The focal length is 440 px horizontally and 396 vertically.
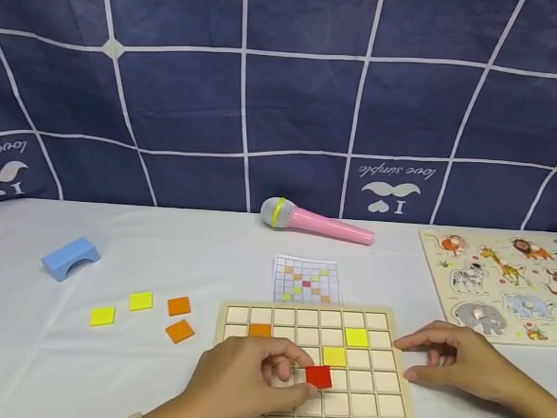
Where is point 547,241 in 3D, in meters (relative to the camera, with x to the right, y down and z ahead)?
(0.434, 0.057, 0.680)

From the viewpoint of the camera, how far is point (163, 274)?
594mm

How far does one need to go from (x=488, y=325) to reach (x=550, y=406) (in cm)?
15.2

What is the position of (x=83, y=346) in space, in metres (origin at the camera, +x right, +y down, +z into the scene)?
(-0.220, 0.173, 0.500)

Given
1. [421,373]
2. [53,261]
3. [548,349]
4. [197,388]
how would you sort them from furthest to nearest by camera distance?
[53,261] → [548,349] → [421,373] → [197,388]

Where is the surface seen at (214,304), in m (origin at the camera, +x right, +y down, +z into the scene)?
(-0.081, 0.134, 0.554)

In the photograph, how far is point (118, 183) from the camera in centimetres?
69.8

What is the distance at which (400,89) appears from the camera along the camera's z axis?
0.57 metres

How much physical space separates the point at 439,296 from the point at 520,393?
182 mm

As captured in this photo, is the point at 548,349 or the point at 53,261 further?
the point at 53,261

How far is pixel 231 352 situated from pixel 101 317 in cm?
21.2

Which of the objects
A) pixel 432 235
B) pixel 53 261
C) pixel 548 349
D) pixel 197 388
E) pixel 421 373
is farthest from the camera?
pixel 432 235

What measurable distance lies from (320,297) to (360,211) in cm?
20.2

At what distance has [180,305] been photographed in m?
0.55

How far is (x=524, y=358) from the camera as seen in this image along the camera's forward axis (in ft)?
1.66

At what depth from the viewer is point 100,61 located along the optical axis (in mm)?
529

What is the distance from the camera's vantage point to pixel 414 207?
698 mm

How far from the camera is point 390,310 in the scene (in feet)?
1.83

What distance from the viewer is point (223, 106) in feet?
1.94

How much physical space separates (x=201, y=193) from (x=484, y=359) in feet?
1.53

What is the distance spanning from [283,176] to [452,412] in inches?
16.41

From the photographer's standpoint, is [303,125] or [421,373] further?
[303,125]

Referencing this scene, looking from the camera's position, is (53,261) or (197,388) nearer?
(197,388)
